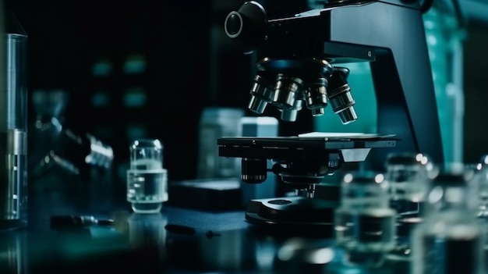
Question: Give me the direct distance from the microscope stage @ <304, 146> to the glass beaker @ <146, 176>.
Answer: 8.6 inches

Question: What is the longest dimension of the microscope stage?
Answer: 5.4 inches

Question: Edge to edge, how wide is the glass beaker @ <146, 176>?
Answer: 1.5 inches

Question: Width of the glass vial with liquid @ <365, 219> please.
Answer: 1.6 inches

